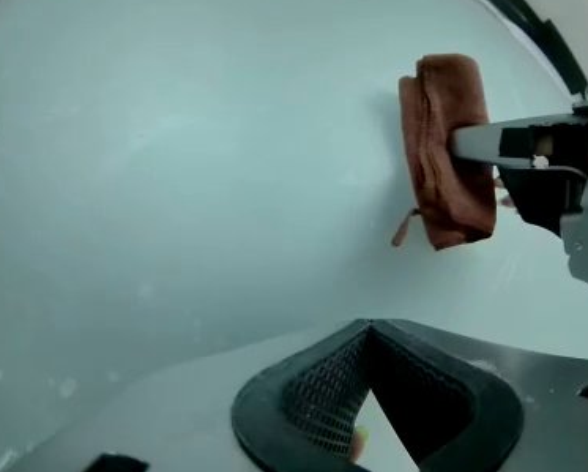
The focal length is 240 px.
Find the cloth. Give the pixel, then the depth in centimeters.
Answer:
[446,172], 15.1 centimeters

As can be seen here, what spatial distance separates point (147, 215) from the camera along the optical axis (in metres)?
0.124

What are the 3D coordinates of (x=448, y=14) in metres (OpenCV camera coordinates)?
(0.242, -0.383, 0.246)

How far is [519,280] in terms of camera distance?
0.632 feet

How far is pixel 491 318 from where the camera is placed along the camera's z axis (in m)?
0.173

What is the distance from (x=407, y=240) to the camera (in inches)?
6.32

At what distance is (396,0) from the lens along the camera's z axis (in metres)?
0.210

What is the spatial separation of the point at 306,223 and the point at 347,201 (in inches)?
1.27

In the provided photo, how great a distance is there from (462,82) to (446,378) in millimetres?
200

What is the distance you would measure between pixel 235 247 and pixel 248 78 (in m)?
0.113

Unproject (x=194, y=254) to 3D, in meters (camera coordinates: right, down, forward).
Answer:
(-0.052, 0.010, 0.128)

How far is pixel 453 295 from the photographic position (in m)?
0.165

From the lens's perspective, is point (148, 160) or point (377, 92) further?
point (377, 92)

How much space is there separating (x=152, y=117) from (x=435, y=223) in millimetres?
207

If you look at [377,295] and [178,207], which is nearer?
[178,207]

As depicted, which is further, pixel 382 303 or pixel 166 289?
pixel 382 303

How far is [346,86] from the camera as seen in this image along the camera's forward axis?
16.6cm

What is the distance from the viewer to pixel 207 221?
0.131 metres
